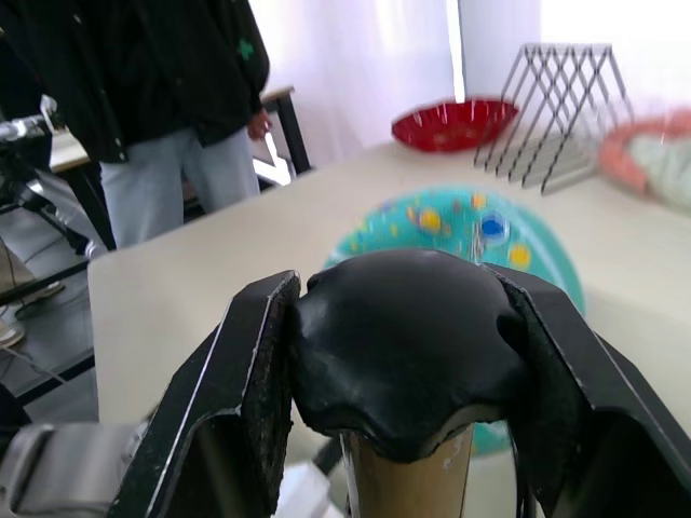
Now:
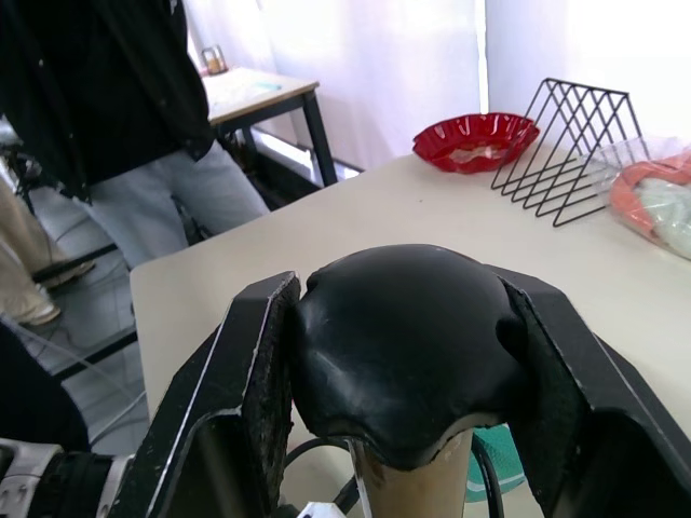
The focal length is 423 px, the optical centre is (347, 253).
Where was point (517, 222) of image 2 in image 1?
[503, 195]
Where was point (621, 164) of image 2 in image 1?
[604, 128]
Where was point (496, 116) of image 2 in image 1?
[472, 102]
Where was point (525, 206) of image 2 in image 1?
[509, 179]
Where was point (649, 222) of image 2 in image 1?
[642, 178]
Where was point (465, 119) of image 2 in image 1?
[443, 107]
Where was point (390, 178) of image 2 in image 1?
[367, 164]
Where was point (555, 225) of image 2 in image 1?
[542, 194]
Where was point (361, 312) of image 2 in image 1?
on the gripper
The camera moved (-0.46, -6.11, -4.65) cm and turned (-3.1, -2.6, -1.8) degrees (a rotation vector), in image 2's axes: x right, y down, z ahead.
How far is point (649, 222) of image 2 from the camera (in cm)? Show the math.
Same point in image 1: (642, 178)
Lens distortion: small
Corrected for the turn = (642, 178) rotated by (3.1, 2.6, 1.8) degrees = (678, 161)
Parallax in y = 161 - 222 = -61 px
Pixels from centre = 161 - 253 = -92 px
Depth = (focal length * move down - pixels from centre * move ahead) / parallax = (423 * (-6.11) - (-92) * (-4.65)) / (-61) = (-2584.53 - 427.8) / (-61) = -3012.33 / (-61) = 49.4 cm
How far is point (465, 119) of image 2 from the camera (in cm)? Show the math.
Same point in image 1: (443, 107)
Lens distortion: small
Corrected for the turn = (443, 107) rotated by (3.1, 2.6, 1.8) degrees = (471, 82)
Parallax in y = 82 - 119 = -37 px
Pixels from centre = 82 - 253 = -171 px
Depth = (focal length * move down - pixels from centre * move ahead) / parallax = (423 * (-6.11) - (-171) * (-4.65)) / (-37) = (-2584.53 - 795.15) / (-37) = -3379.68 / (-37) = 91.3 cm
